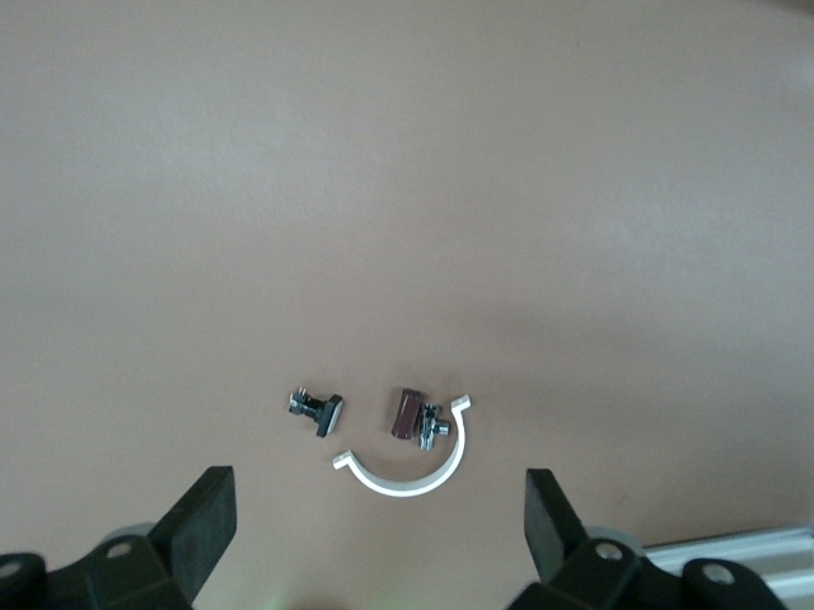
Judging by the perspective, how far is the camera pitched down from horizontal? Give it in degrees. 82 degrees.
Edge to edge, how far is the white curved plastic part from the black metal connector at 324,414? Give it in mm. 38 millimeters.
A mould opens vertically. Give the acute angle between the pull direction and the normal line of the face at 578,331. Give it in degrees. 0 degrees.
